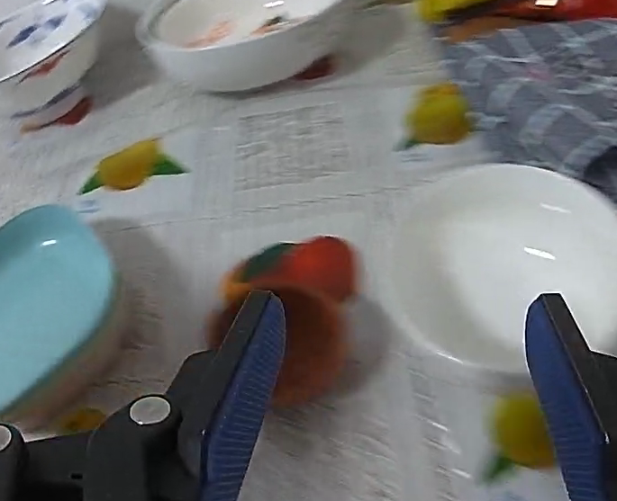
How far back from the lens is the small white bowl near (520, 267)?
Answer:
10.7 in
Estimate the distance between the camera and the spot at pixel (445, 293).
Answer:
10.5 in
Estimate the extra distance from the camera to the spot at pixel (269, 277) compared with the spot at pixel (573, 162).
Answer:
2.7 in
